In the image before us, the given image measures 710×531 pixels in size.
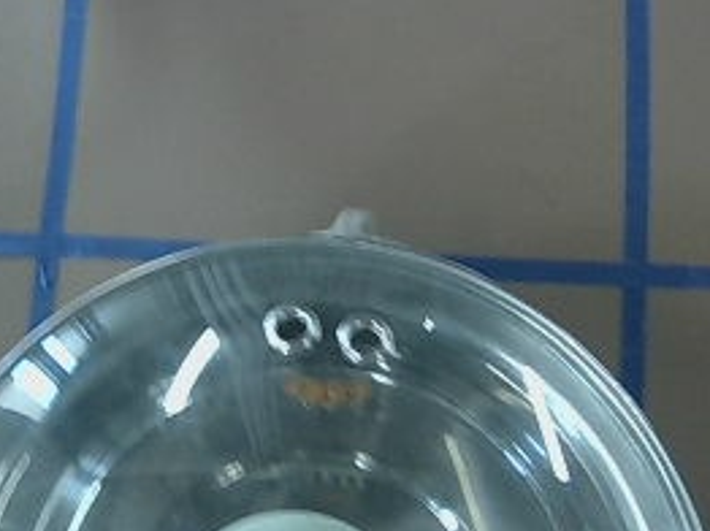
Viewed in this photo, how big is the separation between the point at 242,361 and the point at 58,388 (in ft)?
0.20

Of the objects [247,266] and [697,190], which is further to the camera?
[697,190]

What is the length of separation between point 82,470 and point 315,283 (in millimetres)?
101

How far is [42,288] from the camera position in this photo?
1.709 ft

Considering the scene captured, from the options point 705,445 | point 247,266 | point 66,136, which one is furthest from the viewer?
point 66,136

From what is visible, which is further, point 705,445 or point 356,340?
point 705,445

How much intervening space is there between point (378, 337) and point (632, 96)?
7.82 inches

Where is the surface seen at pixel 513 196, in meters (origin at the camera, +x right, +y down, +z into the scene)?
(0.066, -0.029, 0.530)

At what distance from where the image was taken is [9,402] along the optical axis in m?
0.39

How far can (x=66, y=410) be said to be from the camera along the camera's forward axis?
0.40 m

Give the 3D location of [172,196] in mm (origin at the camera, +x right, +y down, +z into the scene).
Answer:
(-78, -29, 531)

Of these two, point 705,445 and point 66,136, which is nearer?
point 705,445

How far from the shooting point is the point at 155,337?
403mm

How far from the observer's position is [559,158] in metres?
0.53

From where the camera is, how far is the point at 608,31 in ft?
1.79

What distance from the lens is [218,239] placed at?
526 mm

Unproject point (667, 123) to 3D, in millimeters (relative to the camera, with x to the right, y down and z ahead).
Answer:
(131, -59, 537)

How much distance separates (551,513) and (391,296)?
0.280 feet

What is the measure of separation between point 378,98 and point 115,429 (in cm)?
20.1

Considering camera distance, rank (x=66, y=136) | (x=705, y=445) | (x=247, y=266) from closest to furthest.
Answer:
(x=247, y=266), (x=705, y=445), (x=66, y=136)

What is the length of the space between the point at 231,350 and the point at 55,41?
8.16 inches

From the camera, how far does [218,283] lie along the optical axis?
1.299 ft

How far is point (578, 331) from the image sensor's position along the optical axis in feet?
1.69
